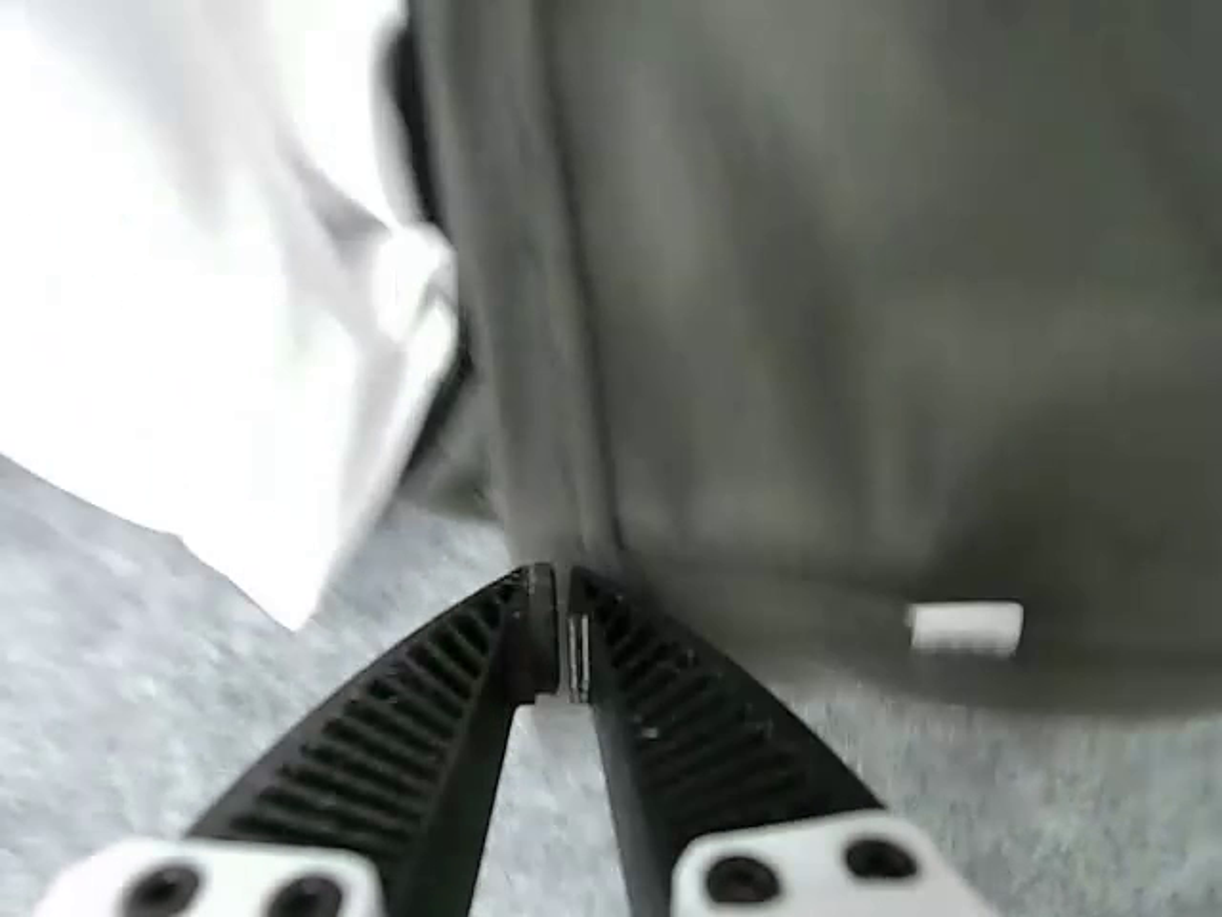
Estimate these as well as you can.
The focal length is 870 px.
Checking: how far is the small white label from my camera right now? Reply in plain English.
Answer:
The small white label appears at a camera distance of 0.139 metres.
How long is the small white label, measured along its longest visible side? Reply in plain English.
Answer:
The object referred to as the small white label is roughly 0.017 metres long.
